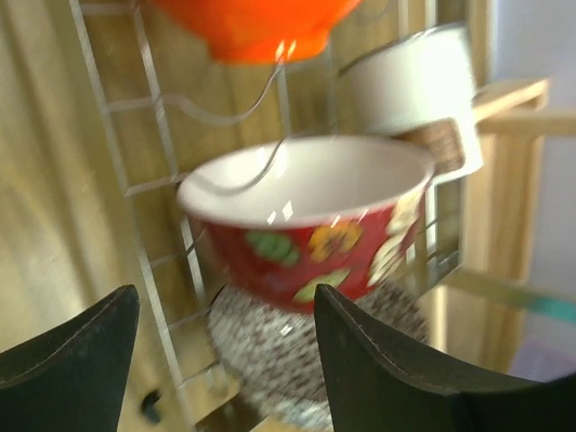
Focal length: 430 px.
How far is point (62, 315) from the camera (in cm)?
24.1
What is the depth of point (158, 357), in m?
0.286
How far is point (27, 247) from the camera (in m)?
0.222
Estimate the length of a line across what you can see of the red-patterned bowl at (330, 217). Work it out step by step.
Real span ≈ 8.7 cm
Opposite edges: (210, 243), (419, 202)
Span in the image = √((419 - 210)² + (243 - 202)²) = 213 px
